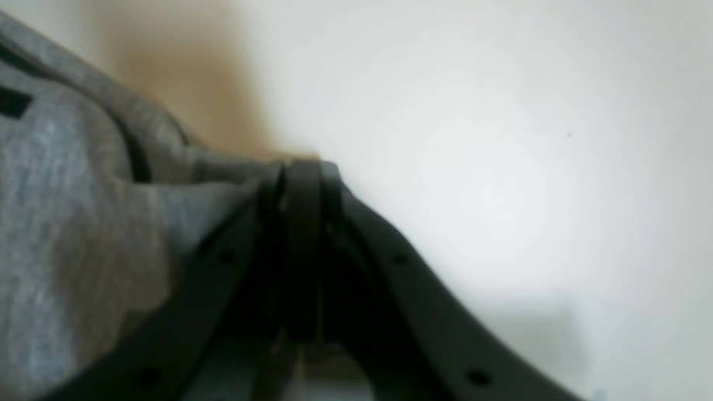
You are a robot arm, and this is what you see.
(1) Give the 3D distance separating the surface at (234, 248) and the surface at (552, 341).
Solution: 3.6 inches
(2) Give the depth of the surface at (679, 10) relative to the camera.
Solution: 4.2 inches
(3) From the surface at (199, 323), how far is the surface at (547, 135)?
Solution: 3.7 inches
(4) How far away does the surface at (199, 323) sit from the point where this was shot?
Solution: 2.5 inches
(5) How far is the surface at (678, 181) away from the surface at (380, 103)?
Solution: 3.0 inches
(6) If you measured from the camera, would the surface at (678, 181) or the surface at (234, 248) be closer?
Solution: the surface at (234, 248)
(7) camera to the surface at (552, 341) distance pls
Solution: 4.7 inches
